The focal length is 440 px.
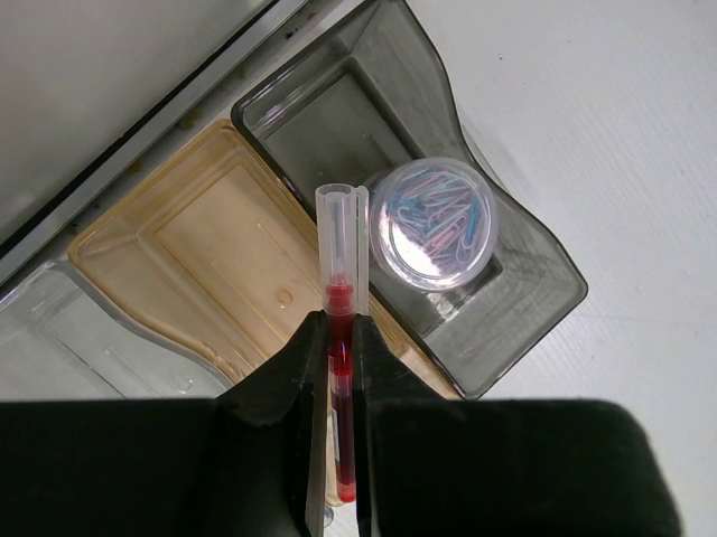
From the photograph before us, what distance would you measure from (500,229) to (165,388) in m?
0.200

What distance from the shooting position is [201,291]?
9.15 inches

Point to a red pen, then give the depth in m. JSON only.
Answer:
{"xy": [340, 242], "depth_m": 0.131}

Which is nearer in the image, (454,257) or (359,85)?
(454,257)

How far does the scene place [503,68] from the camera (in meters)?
0.240

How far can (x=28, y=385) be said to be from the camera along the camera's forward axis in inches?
8.92

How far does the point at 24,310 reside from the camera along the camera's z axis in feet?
0.719

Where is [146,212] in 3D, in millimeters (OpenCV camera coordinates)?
(-107, -31, 217)

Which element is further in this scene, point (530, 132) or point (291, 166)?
point (530, 132)

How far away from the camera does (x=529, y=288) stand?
234 millimetres

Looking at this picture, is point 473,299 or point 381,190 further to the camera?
point 473,299

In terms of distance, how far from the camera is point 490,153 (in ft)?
0.816

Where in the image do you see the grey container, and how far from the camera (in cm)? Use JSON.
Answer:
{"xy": [509, 318], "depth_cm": 22.6}

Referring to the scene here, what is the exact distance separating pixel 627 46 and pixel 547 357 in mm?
192

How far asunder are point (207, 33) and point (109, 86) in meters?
0.055

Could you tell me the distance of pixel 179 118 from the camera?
22.0cm

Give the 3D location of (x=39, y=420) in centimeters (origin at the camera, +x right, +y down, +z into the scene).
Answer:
(-2.4, 1.1, 3.3)

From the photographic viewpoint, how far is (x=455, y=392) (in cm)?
20.0

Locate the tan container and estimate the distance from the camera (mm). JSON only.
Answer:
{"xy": [191, 242], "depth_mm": 227}

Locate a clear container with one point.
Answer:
(68,337)

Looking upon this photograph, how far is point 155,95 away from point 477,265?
18.4cm
